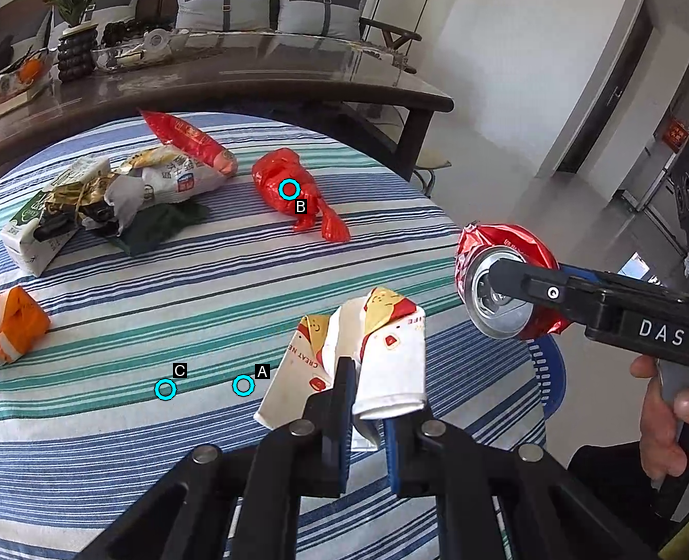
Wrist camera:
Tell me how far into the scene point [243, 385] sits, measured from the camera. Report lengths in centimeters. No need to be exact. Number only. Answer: 16
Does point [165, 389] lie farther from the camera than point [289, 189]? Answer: no
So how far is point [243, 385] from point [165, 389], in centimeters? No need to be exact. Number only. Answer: 5
